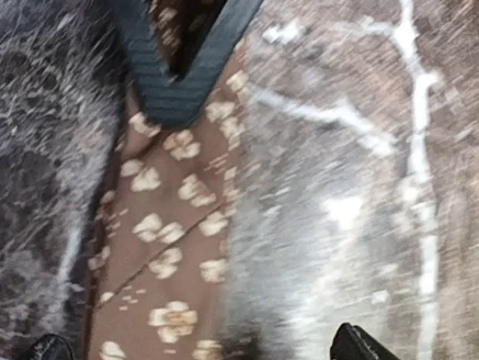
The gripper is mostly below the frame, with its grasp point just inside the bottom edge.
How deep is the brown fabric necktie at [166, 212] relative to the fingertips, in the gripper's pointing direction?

Around 1.1 in to go.

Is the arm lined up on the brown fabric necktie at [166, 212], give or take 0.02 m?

No.

